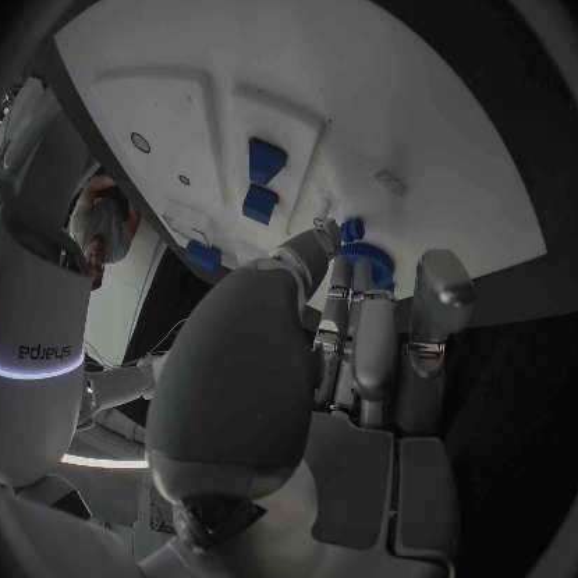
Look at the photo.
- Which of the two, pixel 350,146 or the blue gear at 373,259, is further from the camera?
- The blue gear at 373,259.
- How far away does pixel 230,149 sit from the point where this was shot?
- 122 millimeters.
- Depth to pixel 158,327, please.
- 1290 millimeters.
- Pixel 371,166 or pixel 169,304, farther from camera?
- Pixel 169,304.
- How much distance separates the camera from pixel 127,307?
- 1220 millimeters.
